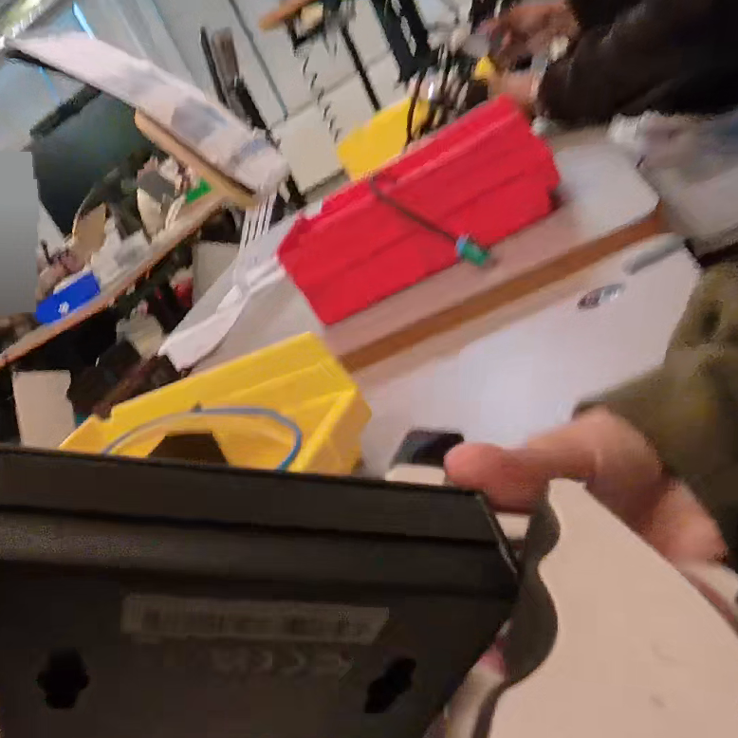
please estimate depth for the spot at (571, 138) about 113.6 cm
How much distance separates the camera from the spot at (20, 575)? about 8.8 cm
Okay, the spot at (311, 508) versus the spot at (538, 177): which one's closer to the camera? the spot at (311, 508)
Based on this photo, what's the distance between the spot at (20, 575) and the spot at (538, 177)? about 81.5 cm
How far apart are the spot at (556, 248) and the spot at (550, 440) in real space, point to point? about 54.4 cm
